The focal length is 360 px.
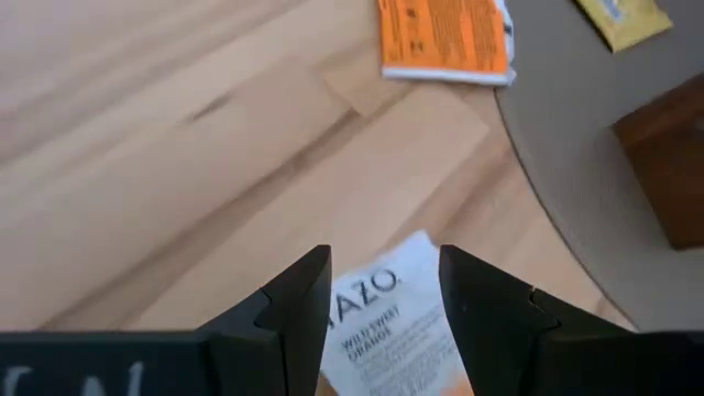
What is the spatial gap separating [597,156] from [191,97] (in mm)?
211

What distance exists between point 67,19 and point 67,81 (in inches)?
1.17

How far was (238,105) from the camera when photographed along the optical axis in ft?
0.50

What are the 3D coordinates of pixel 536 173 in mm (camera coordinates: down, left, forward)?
(-14, -93, 182)

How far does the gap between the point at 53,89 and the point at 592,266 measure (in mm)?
245

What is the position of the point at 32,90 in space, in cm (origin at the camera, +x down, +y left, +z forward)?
(-4.1, 12.0, 13.1)

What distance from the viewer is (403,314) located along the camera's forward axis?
0.455ft

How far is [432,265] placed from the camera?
0.15 m

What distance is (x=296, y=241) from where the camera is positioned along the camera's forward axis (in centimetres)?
13.9

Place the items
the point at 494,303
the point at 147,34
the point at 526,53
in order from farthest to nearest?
the point at 526,53, the point at 147,34, the point at 494,303

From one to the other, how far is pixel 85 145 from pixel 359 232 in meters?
0.11

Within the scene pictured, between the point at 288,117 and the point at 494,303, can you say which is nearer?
the point at 494,303

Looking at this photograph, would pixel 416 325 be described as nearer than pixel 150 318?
No

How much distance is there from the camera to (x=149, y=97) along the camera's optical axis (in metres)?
0.14

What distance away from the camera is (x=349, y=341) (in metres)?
0.13

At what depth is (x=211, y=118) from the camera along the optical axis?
0.480ft

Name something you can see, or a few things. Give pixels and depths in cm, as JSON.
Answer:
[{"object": "orange-and-white tea sachet", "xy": [397, 337], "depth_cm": 13.5}]

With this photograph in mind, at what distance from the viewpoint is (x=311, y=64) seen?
16.8 centimetres
